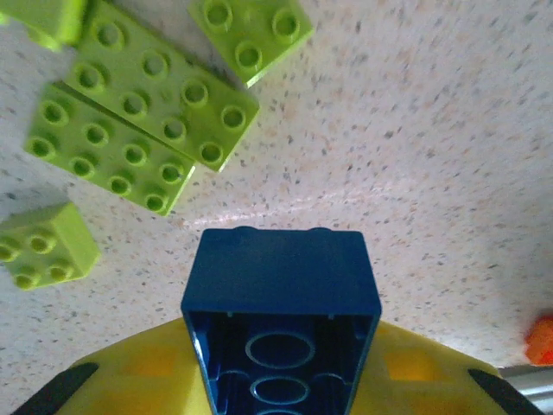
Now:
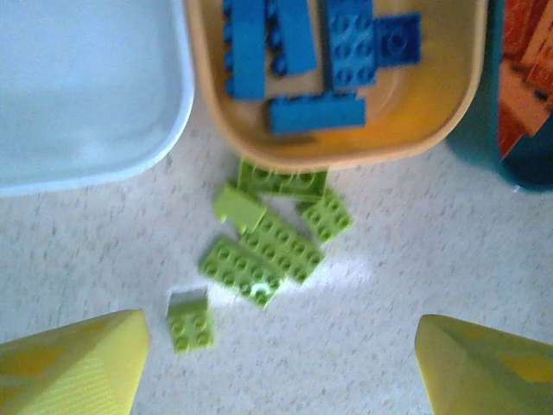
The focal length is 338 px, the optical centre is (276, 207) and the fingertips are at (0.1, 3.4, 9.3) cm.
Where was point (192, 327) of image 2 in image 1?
[29, 249]
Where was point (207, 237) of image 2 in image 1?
[32, 83]
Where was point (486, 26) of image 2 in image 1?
out of view
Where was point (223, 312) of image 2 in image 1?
[106, 225]
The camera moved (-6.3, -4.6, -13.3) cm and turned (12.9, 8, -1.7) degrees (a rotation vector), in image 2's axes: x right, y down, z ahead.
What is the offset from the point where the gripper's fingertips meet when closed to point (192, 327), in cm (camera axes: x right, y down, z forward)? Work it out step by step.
Same point in image 1: (29, 249)
Lens distortion: small
Corrected for the turn = (29, 249) rotated by (-12.9, -8, 1.7) degrees = (-73, 331)
Disparity in x = -73 - 192 = -265 px
Pixels from centre = -73 - 276 = -349 px
Depth = (focal length * move right - pixels from centre * move ahead) / disparity = (338 * (-6.3) - (-349) * (-13.3)) / (-265) = (-2129.4 - 4641.7) / (-265) = -6771.1 / (-265) = 25.6 cm
Right of the camera = (x - centre x) * depth / focal length = (192 - 276) * 25.6 / 338 = -6.4 cm
Down from the camera = (y - centre y) * depth / focal length = (327 - 207) * 25.6 / 338 = 9.1 cm
From the fingertips = (right, down, depth) - fingertips = (-6.4, 9.1, 25.6) - (0.1, 3.4, 9.3) = (-6.5, 5.7, 16.3) cm
Is that point where the fingertips would close? no
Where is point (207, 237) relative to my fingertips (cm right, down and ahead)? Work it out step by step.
Same point in image 1: (32, 83)
Lens distortion: small
Corrected for the turn = (32, 83) rotated by (-12.9, -8, 1.7) degrees = (-27, 147)
Disparity in x = -27 - 207 = -234 px
Pixels from centre = -27 - 276 = -303 px
Depth = (focal length * move right - pixels from centre * move ahead) / disparity = (338 * (-6.3) - (-303) * (-13.3)) / (-234) = (-2129.4 - 4029.9) / (-234) = -6159.3 / (-234) = 26.3 cm
Right of the camera = (x - centre x) * depth / focal length = (207 - 276) * 26.3 / 338 = -5.4 cm
Down from the camera = (y - centre y) * depth / focal length = (237 - 207) * 26.3 / 338 = 2.3 cm
From the fingertips = (right, down, depth) - fingertips = (-5.4, 2.3, 26.3) - (0.1, 3.4, 9.3) = (-5.5, -1.1, 17.0) cm
Is that point where the fingertips would close? no
